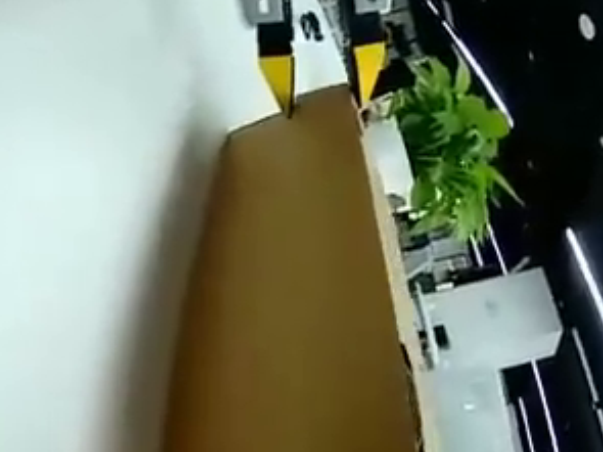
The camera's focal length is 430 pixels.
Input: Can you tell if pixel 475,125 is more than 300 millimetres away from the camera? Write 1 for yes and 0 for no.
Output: 1
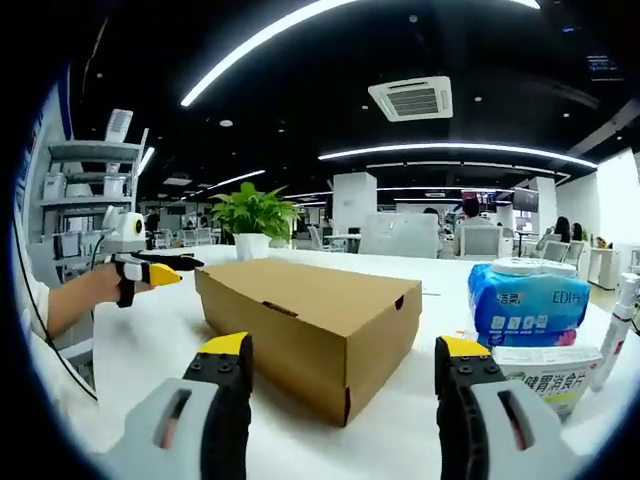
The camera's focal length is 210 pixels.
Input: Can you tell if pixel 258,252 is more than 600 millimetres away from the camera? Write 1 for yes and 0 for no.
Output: 1
